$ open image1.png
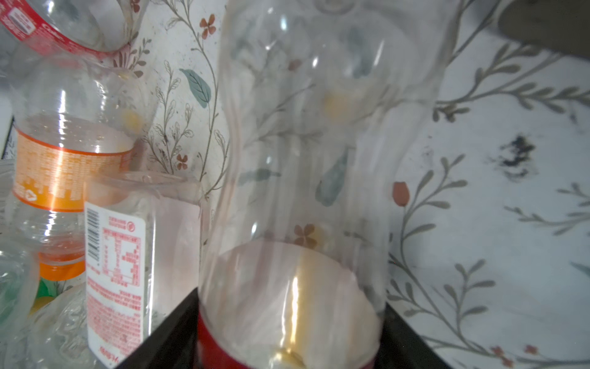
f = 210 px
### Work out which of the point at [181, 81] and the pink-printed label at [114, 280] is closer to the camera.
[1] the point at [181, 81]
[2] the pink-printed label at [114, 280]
[2]

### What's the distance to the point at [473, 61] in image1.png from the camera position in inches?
3 inches

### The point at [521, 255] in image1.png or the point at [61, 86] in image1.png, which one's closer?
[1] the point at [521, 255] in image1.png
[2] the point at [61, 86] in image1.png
[1]

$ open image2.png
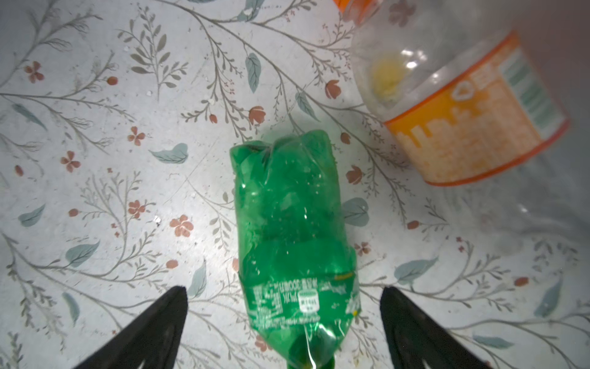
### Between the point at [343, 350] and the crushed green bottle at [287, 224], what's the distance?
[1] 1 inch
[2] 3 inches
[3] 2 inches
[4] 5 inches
[4]

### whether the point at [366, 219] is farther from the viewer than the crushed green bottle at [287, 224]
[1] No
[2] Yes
[2]

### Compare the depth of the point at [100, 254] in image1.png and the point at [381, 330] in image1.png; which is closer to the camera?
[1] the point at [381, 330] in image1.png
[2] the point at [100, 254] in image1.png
[1]

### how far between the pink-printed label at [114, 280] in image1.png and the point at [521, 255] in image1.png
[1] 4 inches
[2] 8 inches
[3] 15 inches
[2]

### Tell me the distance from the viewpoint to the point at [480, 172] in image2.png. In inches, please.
3 inches

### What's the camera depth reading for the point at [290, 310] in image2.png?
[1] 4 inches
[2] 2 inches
[1]

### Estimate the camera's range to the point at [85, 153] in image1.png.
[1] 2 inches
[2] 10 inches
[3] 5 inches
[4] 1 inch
[3]

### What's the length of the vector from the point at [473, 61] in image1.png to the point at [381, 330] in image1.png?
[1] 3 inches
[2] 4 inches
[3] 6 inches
[2]

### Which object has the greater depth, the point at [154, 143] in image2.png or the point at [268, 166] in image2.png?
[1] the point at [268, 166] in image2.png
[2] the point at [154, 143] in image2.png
[2]

